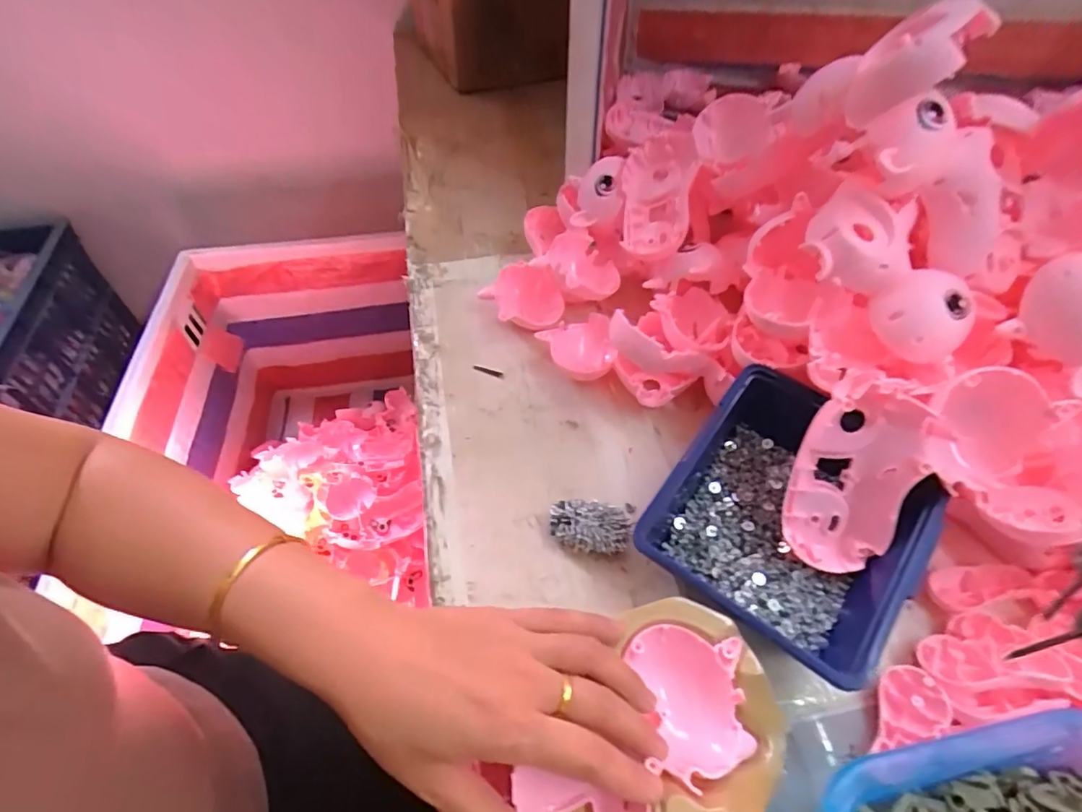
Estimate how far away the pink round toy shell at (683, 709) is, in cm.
28.5
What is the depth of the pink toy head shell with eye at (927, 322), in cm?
33.5
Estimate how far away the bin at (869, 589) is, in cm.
34.0
